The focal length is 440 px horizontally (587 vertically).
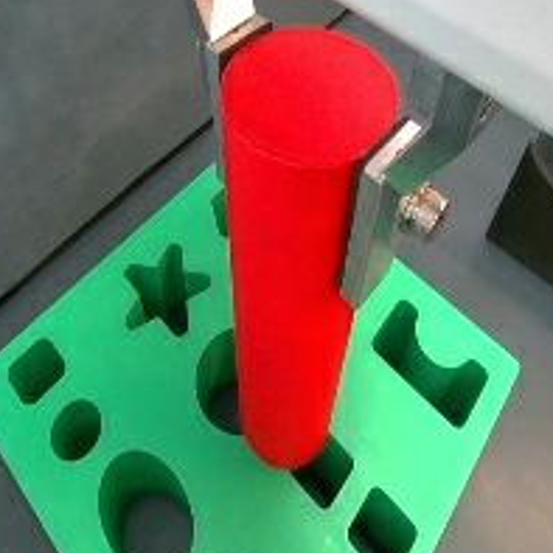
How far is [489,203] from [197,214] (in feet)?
0.868

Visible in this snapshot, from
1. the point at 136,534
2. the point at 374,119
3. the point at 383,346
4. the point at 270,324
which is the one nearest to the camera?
the point at 374,119

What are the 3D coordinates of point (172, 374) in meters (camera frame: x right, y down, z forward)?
(-0.059, 0.042, 0.249)

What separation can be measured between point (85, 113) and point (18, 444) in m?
0.216

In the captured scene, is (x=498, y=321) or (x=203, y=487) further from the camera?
(x=498, y=321)

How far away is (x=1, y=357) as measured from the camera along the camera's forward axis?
24.9 centimetres

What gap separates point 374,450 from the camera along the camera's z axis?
0.234 metres

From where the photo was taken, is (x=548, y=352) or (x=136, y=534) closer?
(x=136, y=534)

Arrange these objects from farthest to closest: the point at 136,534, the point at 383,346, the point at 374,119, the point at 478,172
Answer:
the point at 478,172 > the point at 383,346 > the point at 136,534 > the point at 374,119

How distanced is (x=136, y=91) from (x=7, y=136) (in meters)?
0.108

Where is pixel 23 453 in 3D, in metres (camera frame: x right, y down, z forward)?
(-0.132, 0.069, 0.223)

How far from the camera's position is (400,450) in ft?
0.769

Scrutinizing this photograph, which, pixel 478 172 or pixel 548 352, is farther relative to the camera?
pixel 478 172

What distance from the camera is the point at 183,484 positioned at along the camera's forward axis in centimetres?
22.0

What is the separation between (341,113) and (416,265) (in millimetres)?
262

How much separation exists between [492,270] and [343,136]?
296mm

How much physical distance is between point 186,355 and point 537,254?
0.284 m

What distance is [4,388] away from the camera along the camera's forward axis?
24.0 cm

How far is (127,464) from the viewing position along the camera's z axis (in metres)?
0.233

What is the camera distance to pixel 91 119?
1.193ft

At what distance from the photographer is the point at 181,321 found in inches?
12.74

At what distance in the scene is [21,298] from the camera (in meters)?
0.330

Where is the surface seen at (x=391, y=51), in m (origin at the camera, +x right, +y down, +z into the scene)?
(0.131, -0.191, 0.509)
